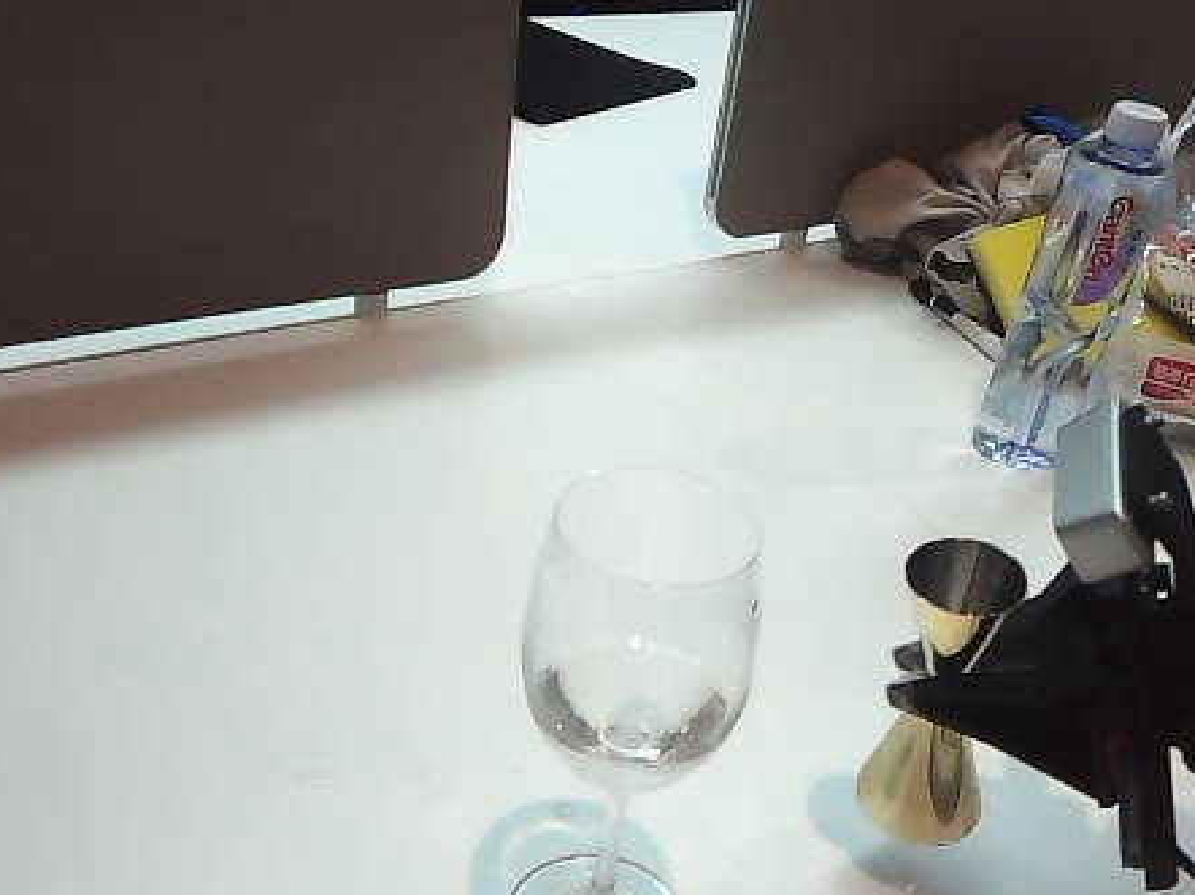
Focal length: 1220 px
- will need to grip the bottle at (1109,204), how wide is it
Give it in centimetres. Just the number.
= 5.7
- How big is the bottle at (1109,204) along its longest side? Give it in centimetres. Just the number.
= 23.8
